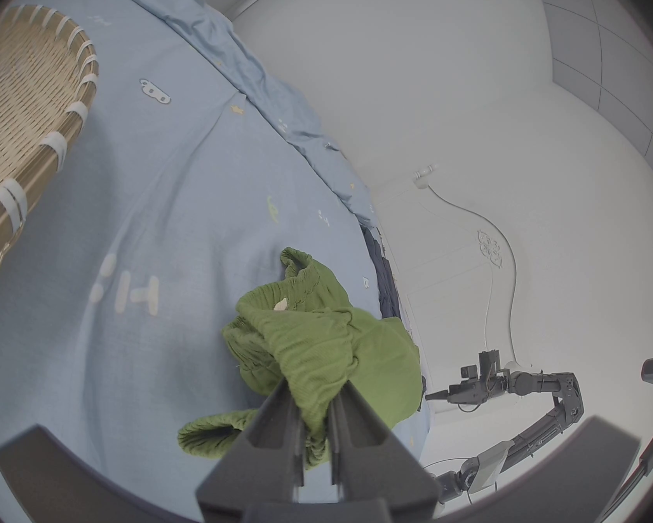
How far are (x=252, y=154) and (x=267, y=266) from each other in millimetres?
207

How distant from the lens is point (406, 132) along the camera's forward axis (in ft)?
5.03

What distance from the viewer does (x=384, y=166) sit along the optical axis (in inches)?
62.49

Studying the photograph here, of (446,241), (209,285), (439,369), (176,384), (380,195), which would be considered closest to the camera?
(176,384)

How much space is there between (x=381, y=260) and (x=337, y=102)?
123.2cm

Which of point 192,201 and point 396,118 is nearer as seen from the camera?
point 192,201

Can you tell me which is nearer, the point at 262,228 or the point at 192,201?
the point at 192,201

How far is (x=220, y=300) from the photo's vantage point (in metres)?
0.16

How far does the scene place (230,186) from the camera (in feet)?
0.73

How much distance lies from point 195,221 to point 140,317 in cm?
9.9

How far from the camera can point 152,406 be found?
76 mm

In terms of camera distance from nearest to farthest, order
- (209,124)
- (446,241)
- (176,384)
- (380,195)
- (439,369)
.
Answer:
(176,384), (209,124), (439,369), (446,241), (380,195)

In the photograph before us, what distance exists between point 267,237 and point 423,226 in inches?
43.90

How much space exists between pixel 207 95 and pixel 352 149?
5.275 ft

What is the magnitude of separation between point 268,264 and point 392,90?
68.08 inches

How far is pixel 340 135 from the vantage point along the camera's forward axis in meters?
1.50

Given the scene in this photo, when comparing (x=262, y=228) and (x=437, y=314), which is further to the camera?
(x=437, y=314)

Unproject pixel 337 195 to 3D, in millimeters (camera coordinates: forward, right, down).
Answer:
(731, 43, -245)

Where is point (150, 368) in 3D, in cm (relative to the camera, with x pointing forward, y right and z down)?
(8.7, -10.5, 6.5)

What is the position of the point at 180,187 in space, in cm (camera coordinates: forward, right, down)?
(15.6, -13.7, -7.1)

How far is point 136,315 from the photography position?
9.2 centimetres

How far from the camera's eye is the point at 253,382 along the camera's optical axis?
116 mm

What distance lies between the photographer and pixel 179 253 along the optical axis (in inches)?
5.35
